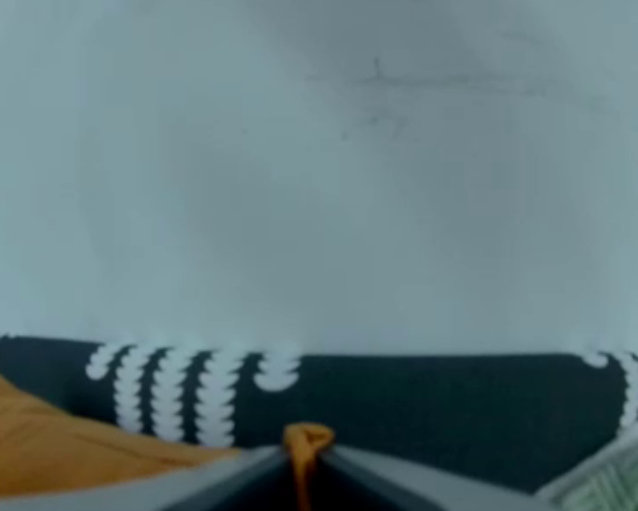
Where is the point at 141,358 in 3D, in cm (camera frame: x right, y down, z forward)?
(-23.2, 12.5, 27.8)

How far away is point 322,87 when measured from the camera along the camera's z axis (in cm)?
24.5

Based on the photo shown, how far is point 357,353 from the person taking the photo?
28.9cm

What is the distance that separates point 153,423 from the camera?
0.24 m

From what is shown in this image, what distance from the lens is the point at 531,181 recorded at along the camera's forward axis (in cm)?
23.5

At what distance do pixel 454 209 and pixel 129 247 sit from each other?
38.3cm

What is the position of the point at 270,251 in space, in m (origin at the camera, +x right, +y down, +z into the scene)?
(-0.052, -0.006, 0.281)

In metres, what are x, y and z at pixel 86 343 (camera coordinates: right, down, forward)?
(-0.387, 0.125, 0.323)

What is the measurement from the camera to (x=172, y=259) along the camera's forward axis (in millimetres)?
295

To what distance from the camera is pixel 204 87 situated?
25.4 centimetres

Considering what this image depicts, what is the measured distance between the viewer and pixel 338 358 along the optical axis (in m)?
0.27

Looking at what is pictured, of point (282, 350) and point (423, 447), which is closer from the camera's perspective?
point (423, 447)

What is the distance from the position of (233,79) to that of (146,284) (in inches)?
10.42

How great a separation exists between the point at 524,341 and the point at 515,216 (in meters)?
0.15

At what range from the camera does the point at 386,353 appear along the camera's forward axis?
0.28m

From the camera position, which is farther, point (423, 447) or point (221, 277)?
point (221, 277)

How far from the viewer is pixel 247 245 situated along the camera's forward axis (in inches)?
11.11

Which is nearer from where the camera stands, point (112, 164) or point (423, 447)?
point (423, 447)

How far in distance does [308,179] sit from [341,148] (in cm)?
4.4

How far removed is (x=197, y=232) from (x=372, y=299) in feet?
0.69

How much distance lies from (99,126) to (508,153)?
46.6 centimetres
